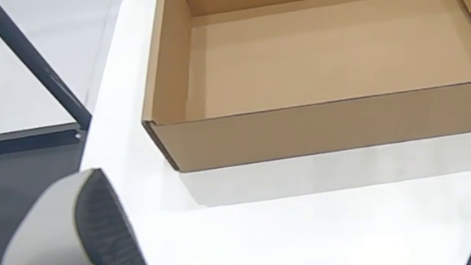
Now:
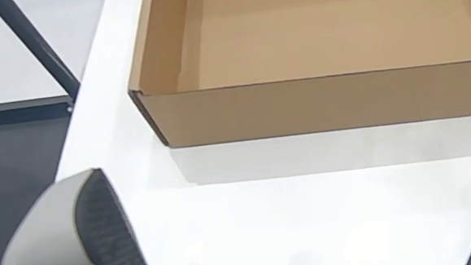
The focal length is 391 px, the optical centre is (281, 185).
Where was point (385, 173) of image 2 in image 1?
[384, 190]
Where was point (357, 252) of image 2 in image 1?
out of view
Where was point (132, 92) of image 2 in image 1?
[145, 122]
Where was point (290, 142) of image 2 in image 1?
[294, 163]
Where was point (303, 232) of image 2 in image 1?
[309, 249]
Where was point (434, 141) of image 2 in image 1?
[430, 158]
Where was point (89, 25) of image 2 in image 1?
[93, 52]
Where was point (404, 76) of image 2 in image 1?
[399, 99]
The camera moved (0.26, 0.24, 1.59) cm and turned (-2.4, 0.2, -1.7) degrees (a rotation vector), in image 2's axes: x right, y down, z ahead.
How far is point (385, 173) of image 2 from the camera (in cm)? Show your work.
In image 1: (384, 190)
Lens distortion: small
With the camera's turn undone = (384, 190) rotated by (2.4, -0.2, 1.7) degrees = (383, 177)
Shift in y = 177 − 173 = 4 px, too small to triangulate
Depth ≈ 28.3 cm
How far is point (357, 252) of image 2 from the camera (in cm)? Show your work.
In image 1: out of view, so can't triangulate
Depth ≈ 25.9 cm
